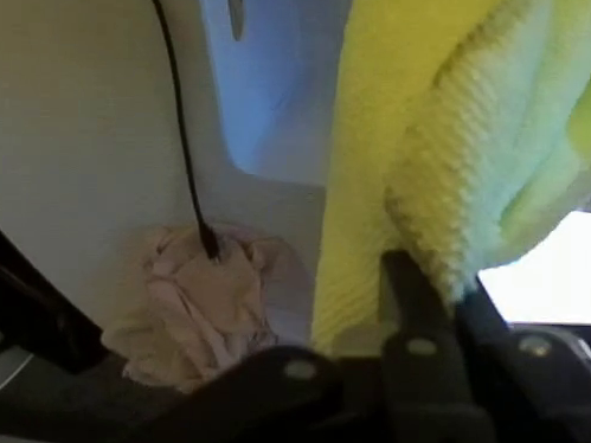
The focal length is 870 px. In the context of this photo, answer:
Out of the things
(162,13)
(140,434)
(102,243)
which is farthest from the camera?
(102,243)

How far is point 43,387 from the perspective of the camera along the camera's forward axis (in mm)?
2202

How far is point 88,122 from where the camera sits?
3.008ft

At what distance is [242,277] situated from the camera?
922 millimetres

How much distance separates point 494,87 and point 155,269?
82.4 centimetres

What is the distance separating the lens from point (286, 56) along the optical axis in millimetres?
714

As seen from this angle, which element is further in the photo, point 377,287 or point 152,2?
point 152,2

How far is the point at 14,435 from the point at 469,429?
2.449 m

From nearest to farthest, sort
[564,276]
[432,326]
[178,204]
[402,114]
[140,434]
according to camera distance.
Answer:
[140,434], [432,326], [402,114], [564,276], [178,204]

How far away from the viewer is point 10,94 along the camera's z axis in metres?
0.925

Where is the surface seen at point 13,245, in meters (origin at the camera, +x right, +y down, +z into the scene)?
(-0.351, 0.030, 1.074)

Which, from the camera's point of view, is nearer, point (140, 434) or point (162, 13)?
point (140, 434)

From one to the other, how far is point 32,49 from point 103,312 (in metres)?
0.366

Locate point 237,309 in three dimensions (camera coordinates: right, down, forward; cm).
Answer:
(-6.3, 9.4, 93.4)

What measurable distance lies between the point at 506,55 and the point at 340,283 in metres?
0.054

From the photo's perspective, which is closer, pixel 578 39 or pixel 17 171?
pixel 578 39

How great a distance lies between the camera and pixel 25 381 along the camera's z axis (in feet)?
7.262

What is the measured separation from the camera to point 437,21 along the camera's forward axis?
158mm

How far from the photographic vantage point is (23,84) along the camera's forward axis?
910 mm

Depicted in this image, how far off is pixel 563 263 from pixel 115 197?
1.619 feet

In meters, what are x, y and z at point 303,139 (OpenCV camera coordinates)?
(0.006, -0.066, 0.690)

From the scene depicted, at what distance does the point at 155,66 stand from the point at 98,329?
470mm

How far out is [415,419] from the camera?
0.338 ft
